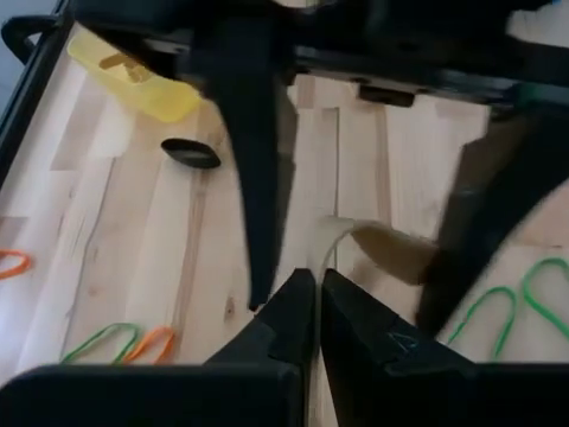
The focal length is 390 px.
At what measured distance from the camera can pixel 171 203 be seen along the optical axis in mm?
362

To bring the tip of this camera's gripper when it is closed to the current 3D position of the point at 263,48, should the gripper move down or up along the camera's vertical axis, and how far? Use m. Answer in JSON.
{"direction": "up", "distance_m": 0.064}

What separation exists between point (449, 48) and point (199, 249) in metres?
0.270

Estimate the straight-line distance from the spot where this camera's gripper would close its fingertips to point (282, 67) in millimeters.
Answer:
64

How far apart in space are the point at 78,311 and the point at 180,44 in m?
0.295

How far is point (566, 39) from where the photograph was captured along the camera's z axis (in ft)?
1.195

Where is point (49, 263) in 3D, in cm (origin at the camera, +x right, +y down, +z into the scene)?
(-22.2, 4.8, 35.6)

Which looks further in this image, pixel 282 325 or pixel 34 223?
pixel 34 223

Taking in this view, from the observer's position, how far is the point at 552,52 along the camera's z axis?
0.355 ft

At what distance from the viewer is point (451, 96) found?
0.118 m

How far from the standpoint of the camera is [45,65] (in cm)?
47.5

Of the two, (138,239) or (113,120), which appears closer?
(138,239)

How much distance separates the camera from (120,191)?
0.378m

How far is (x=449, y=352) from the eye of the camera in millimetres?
62

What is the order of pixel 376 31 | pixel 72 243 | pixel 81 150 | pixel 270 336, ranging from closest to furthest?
pixel 270 336, pixel 376 31, pixel 72 243, pixel 81 150

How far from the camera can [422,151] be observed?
1.111 feet

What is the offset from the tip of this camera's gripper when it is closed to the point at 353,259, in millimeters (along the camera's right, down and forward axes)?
(46, 16, 198)

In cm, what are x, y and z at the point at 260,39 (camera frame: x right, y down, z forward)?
(-0.7, -4.7, 10.4)

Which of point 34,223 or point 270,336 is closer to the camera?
point 270,336

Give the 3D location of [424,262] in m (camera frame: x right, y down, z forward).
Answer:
(0.049, 0.017, 0.134)

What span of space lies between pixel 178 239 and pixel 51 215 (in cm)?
14.6

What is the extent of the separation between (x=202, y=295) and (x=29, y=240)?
0.647ft

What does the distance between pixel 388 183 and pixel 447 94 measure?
0.711 feet

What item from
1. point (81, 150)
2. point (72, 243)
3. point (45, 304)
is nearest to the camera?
point (45, 304)

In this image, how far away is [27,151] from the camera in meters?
0.428

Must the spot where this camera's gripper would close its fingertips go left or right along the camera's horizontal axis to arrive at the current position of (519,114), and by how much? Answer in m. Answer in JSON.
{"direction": "right", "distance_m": 0.053}

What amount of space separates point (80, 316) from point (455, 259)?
0.322 meters
